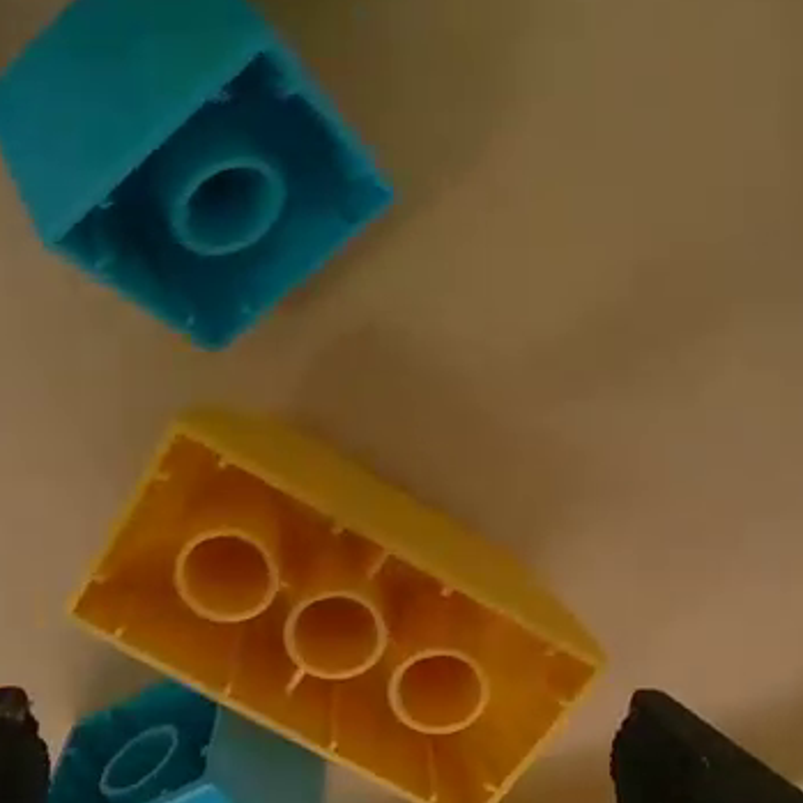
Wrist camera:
Question: How far is the yellow block seen at 341,617 from my fingertips, in metres?
Answer: Estimated at 0.024 m.

